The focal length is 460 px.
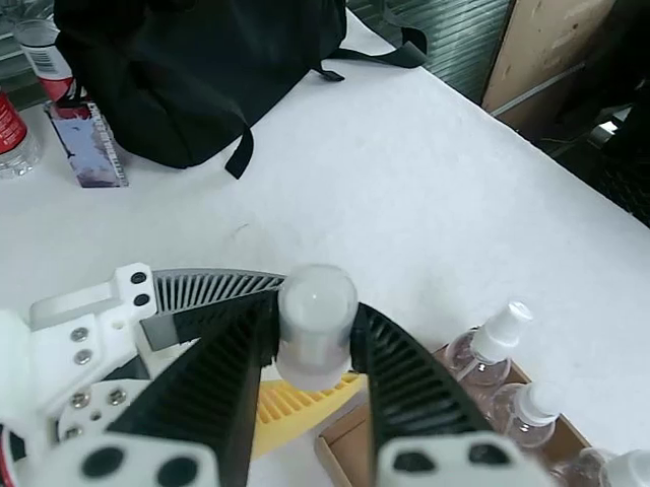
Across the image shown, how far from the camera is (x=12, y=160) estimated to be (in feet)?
1.641

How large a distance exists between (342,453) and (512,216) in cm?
29.3

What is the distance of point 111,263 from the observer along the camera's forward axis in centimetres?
44.7

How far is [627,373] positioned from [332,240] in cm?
28.5

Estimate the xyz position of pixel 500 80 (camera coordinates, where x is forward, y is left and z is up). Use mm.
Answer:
(1165, -418, 415)

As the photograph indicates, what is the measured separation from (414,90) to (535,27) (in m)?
0.701

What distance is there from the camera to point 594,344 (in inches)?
15.92

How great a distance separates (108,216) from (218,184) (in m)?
0.118

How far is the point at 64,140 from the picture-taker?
18.48 inches

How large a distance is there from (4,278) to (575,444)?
1.660 ft

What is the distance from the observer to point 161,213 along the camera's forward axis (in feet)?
1.585

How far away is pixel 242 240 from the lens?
1.522 ft

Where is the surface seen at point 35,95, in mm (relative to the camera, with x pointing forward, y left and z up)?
(597, 392, 193)

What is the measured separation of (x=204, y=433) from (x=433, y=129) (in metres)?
0.527

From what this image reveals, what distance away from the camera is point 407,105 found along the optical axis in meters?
0.584

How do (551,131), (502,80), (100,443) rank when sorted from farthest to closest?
(551,131) > (502,80) > (100,443)

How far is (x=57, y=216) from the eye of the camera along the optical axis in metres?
0.479

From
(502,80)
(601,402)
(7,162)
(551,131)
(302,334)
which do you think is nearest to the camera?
(302,334)

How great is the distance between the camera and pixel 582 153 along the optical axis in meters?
0.739

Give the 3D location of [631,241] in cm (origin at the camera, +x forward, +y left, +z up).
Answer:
(46.5, -30.0, 0.2)

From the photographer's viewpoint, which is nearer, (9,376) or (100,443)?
(100,443)

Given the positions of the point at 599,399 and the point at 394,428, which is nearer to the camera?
the point at 394,428
